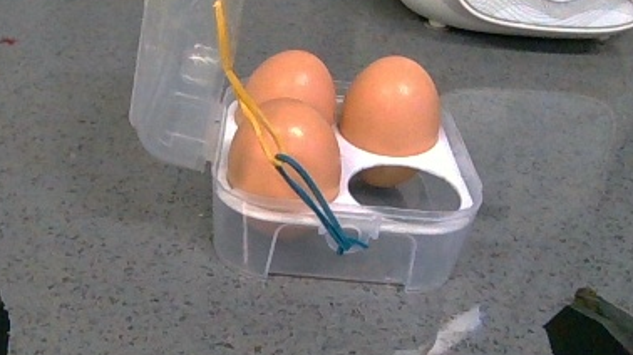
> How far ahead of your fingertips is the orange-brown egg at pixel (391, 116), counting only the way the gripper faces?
Around 0.163 metres to go.
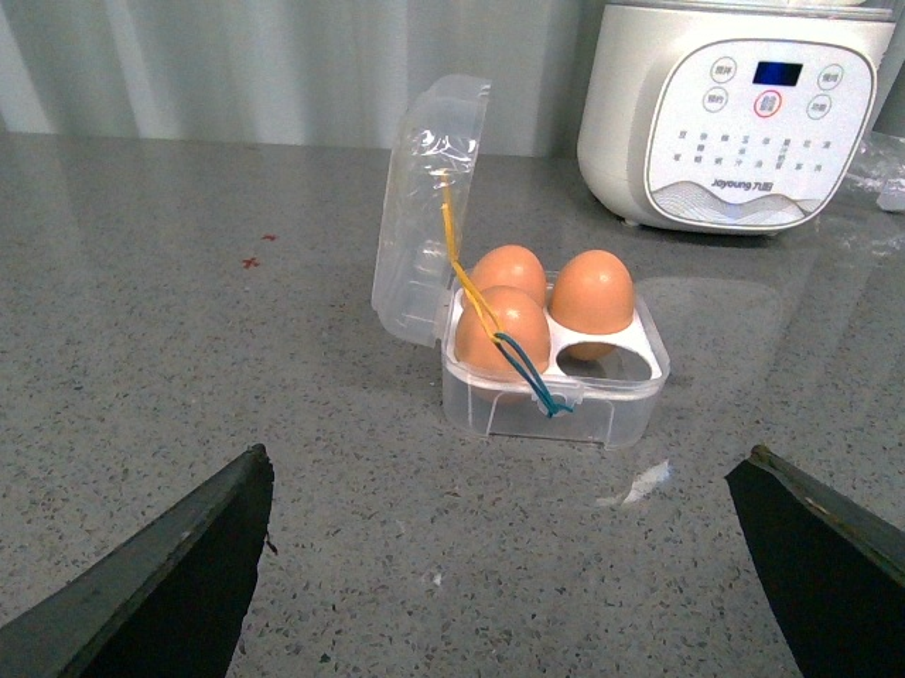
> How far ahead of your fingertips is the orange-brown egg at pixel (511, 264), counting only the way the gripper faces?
Around 0.174 metres to go.
